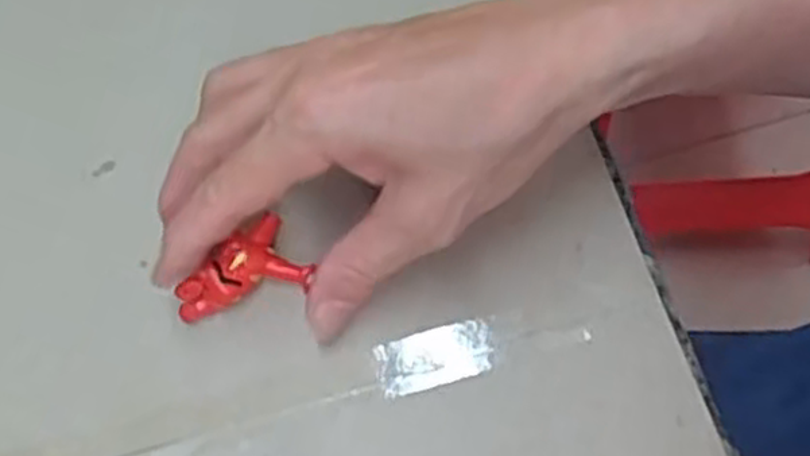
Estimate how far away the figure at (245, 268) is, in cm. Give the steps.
Edge pixels: (176, 298), (281, 224)
Physical size ≈ 4.2 cm
Size in pixels = √((281 - 176)² + (298 - 224)²) = 128 px
Focal length ≈ 950 px
Distance = focal length · physical size / size in pixels = 950 · 4.2 / 128 = 31.2 cm
